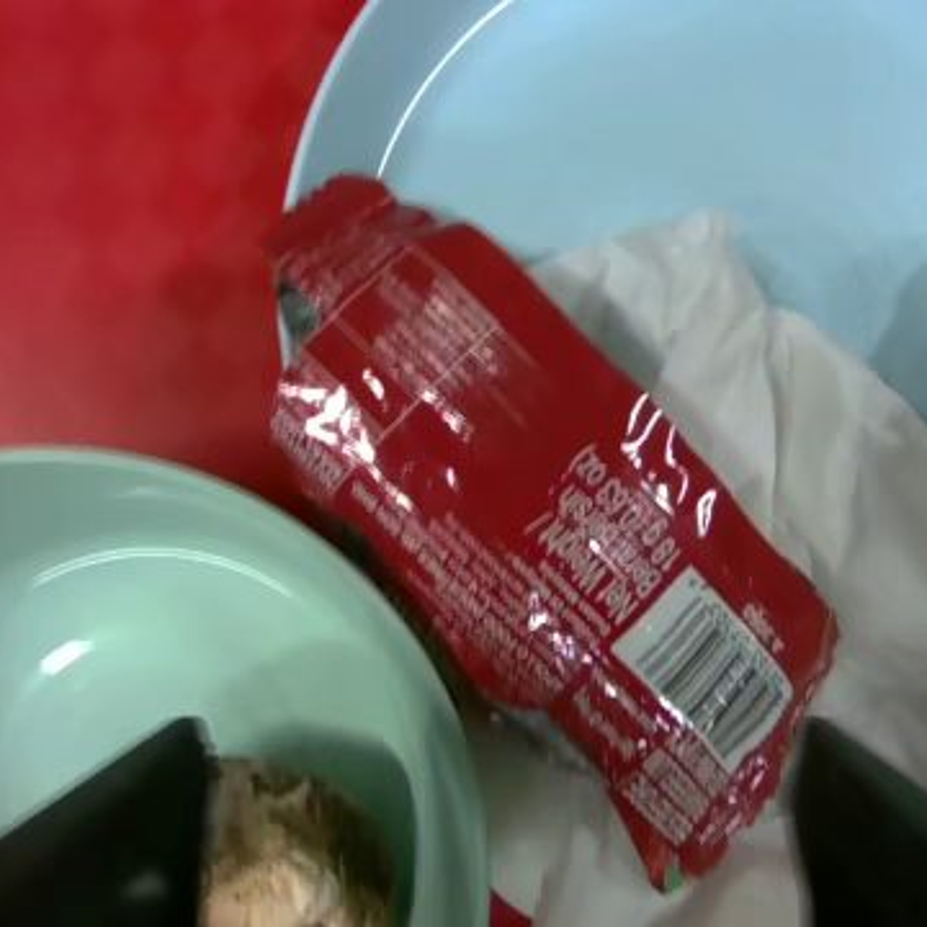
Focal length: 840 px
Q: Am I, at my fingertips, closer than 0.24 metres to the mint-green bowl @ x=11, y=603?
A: Yes.
